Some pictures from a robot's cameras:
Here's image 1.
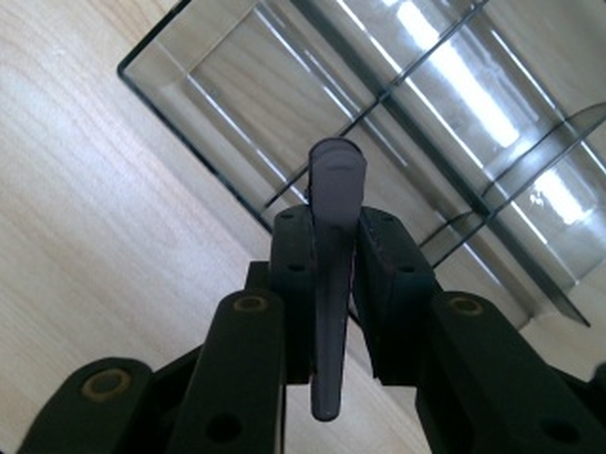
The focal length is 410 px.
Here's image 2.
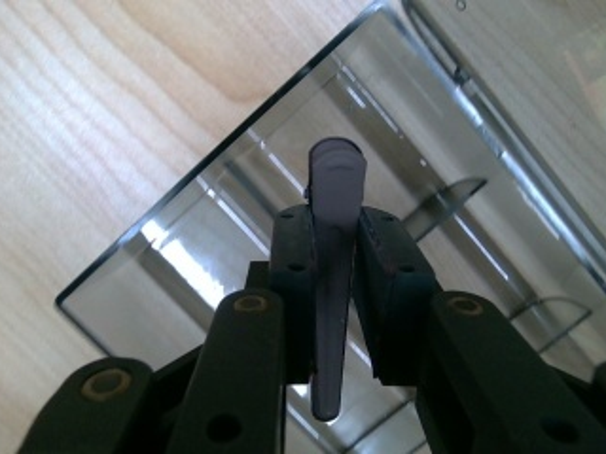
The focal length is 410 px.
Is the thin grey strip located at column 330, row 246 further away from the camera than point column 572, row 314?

No.

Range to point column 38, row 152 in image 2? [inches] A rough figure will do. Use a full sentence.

The distance from the camera to point column 38, row 152 in image 2 is 6 inches.

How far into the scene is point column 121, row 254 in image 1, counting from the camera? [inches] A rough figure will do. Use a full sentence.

Point column 121, row 254 in image 1 lies at roughly 7 inches from the camera.

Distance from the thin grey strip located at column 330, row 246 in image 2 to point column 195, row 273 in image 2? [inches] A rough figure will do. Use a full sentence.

The segment joining point column 195, row 273 in image 2 and the thin grey strip located at column 330, row 246 in image 2 has a length of 3 inches.

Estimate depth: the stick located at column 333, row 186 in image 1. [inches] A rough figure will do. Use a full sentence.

Seen from the camera, the stick located at column 333, row 186 in image 1 lies at a depth of 3 inches.

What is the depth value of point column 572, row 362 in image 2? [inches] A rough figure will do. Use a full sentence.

The camera is separated from point column 572, row 362 in image 2 by 7 inches.

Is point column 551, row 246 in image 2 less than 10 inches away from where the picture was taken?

Yes.

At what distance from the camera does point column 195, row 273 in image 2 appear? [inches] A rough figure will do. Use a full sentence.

Measured from the camera, point column 195, row 273 in image 2 is 6 inches away.

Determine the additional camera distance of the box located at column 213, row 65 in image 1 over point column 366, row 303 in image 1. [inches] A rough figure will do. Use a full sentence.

Taking point column 366, row 303 in image 1 as the reference, the box located at column 213, row 65 in image 1 is farther away by 3 inches.

